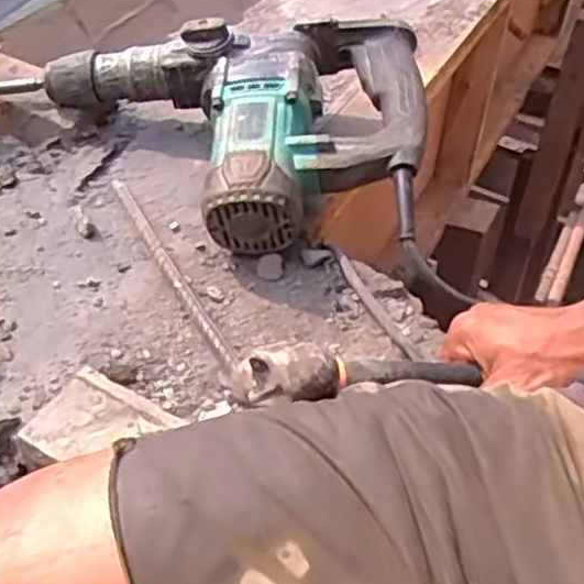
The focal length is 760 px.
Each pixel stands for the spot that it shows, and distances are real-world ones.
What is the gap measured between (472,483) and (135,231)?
39.3cm

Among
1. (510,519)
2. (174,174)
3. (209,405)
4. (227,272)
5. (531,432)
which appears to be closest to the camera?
(510,519)

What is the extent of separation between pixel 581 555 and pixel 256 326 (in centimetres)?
30.3

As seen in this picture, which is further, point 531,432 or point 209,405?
point 209,405

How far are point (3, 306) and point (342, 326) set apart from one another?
26.6 cm

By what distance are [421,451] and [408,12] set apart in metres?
0.716

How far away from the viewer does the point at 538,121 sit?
1560 mm

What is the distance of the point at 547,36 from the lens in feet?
4.990

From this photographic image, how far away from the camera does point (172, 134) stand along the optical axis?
0.762 m

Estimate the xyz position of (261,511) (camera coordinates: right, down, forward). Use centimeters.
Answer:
(-1.5, 10.1, 37.3)

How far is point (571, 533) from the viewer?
1.162 feet

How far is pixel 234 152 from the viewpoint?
604 mm

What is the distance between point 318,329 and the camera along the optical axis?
1.984ft

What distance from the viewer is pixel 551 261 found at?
2.673 meters

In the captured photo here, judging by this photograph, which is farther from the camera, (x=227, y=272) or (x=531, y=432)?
(x=227, y=272)

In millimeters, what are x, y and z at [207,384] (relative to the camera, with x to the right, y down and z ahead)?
(-62, 65, 560)

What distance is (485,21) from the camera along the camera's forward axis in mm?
927

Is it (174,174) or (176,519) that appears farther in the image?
(174,174)

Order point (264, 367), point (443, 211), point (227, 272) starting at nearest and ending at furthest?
1. point (264, 367)
2. point (227, 272)
3. point (443, 211)

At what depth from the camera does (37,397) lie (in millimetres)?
531

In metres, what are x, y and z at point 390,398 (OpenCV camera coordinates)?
(0.052, 0.055, 0.420)

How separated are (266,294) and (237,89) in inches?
7.07

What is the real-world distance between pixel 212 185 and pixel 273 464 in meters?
0.271
